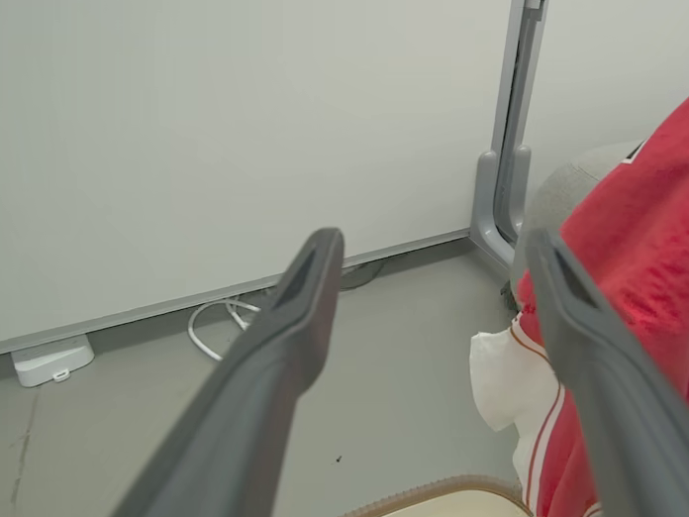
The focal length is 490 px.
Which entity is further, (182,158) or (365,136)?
(365,136)

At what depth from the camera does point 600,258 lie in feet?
0.574

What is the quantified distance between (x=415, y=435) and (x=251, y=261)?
13.99 inches

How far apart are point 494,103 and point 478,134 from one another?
0.059 metres

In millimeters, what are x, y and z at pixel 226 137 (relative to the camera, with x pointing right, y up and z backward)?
(-153, 162, -675)

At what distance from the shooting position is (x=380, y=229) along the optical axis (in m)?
0.844

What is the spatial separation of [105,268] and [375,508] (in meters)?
0.494

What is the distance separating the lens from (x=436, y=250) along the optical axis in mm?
992

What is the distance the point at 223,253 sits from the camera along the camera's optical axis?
76.9 centimetres

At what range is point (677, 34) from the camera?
2.621ft

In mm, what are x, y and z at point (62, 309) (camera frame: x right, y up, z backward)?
(-369, -65, -739)

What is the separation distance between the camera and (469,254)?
974mm

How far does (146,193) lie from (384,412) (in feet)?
1.403

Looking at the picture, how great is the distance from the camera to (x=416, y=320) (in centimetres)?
83.0

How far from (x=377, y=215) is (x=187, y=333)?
35.1 cm

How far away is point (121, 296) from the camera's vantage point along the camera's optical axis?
0.756 m

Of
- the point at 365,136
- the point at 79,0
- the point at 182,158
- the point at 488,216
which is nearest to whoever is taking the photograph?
the point at 79,0

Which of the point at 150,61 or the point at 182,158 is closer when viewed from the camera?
the point at 150,61

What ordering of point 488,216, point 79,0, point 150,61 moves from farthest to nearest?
point 488,216, point 150,61, point 79,0

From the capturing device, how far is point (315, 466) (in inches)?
24.98

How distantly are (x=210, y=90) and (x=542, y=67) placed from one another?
1.756ft

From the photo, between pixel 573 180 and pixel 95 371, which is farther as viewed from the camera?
pixel 95 371

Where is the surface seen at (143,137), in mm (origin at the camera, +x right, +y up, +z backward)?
(-243, 151, -643)
